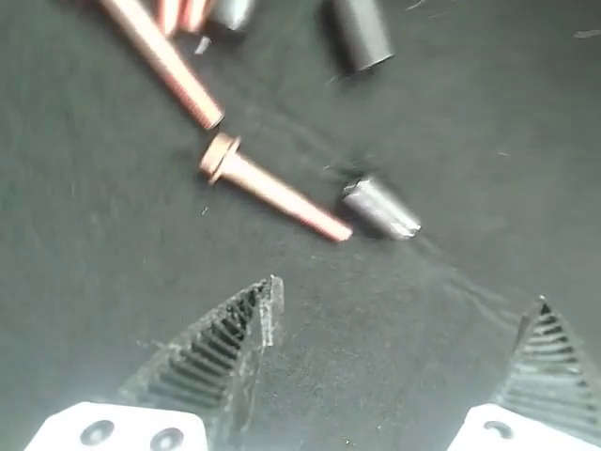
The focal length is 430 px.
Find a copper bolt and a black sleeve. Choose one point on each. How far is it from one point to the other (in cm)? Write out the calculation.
Copper bolt: at (272, 188), depth ~ 19.3 cm
Black sleeve: at (380, 209), depth ~ 20.4 cm
Difference across the image ~ 5.2 cm
Depth difference = 20.4 - 19.3 = 1.1 cm
Distance = sqrt(difference across the image**2 + depth difference**2) = sqrt(5.2**2 + 1.1**2) = 5.3 cm
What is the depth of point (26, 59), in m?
0.17
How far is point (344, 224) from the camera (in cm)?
20.8
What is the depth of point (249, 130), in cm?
19.2
